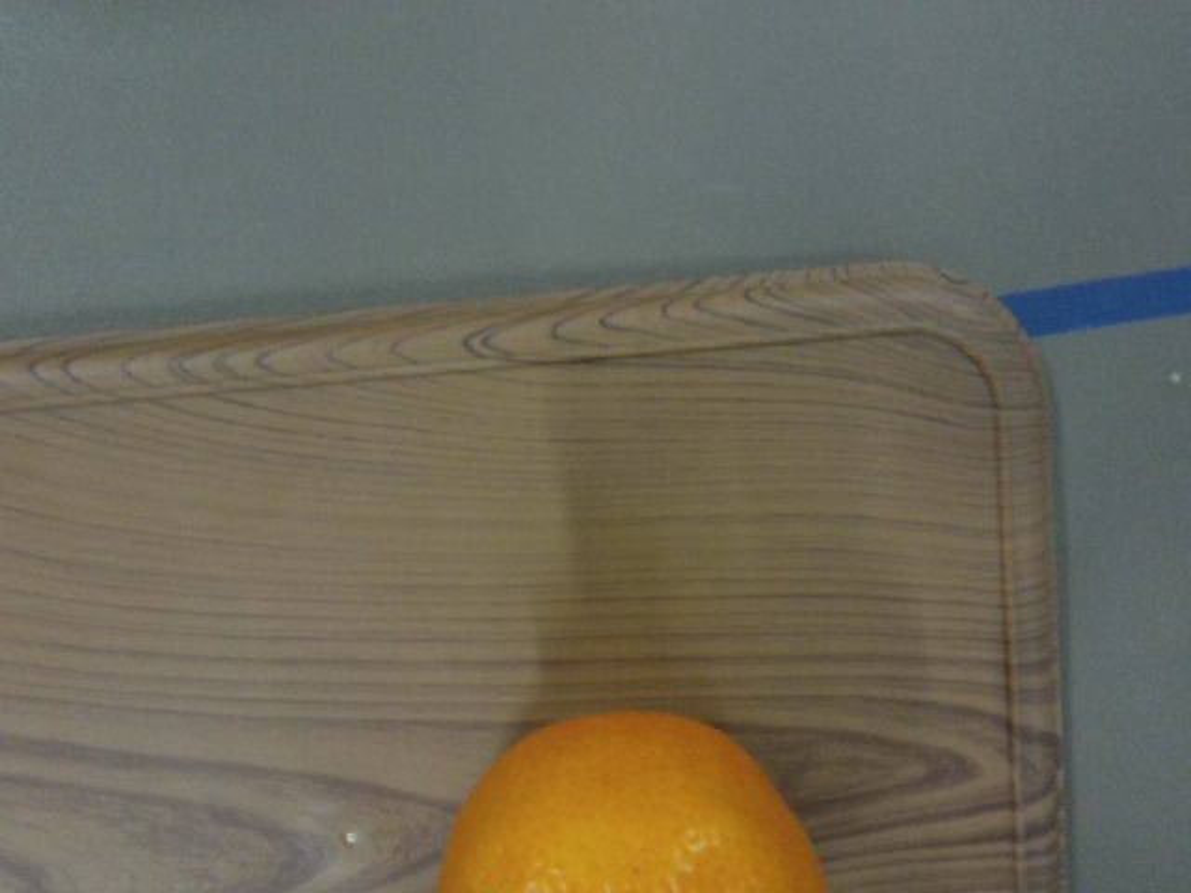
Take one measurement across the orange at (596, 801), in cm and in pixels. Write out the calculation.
Physical span ≈ 5.6 cm
Opposite edges: (466, 801), (784, 801)
Span in the image = 784 - 466 = 318 px
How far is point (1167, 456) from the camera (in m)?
0.179
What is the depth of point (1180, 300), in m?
0.177
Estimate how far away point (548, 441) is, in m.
0.168
